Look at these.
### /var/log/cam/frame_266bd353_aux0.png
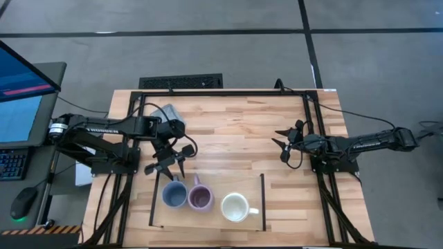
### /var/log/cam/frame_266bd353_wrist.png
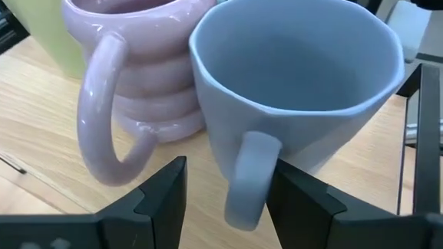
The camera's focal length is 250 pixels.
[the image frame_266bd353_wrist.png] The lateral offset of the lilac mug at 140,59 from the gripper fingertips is 4.1 cm left.
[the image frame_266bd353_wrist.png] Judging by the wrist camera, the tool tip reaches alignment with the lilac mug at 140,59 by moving up.
